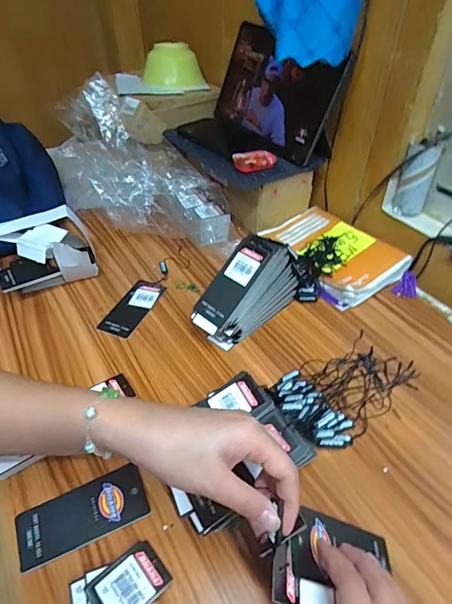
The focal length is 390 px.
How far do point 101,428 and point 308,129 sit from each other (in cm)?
54.8

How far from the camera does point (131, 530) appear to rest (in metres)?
0.341

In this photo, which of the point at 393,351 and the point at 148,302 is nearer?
the point at 393,351

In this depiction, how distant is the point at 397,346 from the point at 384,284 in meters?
0.114

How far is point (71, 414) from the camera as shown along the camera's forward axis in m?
0.266

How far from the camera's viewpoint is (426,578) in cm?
32.0

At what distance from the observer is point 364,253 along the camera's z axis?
61.7cm

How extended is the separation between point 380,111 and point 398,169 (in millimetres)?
85

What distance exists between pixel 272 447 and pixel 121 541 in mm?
176

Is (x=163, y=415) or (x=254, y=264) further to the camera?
(x=254, y=264)

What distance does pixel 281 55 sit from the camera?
484mm

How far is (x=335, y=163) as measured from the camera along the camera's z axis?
663 mm

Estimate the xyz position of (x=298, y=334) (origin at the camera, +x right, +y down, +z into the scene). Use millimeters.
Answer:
(94, 42, 511)

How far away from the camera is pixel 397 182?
585mm

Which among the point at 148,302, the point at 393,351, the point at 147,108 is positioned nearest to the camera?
the point at 393,351

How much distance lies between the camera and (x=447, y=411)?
435mm

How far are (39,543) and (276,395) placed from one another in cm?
25.1

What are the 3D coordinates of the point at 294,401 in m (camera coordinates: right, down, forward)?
(0.074, 0.107, 0.421)

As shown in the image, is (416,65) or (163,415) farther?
(416,65)

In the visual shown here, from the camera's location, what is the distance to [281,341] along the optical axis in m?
0.503

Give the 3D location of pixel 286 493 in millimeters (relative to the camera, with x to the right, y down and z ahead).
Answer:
(41, 128, 263)

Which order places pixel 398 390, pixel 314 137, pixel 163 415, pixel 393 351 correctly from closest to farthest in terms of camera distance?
pixel 163 415, pixel 398 390, pixel 393 351, pixel 314 137

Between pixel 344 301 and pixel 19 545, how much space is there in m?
0.455
